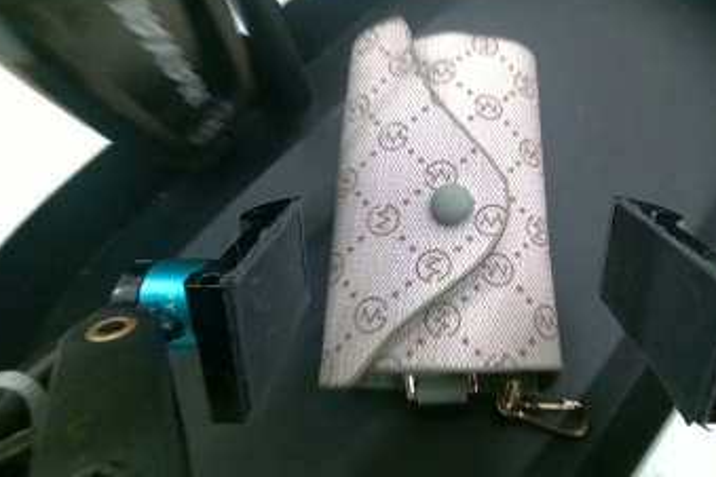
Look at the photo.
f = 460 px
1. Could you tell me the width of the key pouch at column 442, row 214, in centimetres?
approx. 5.8 cm
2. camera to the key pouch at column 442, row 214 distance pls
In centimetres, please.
approx. 11.3 cm
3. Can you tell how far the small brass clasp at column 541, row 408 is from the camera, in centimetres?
approx. 12.7 cm
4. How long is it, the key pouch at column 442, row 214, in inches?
approx. 4.2 in
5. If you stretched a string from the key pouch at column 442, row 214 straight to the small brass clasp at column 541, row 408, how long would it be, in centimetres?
approx. 6.2 cm
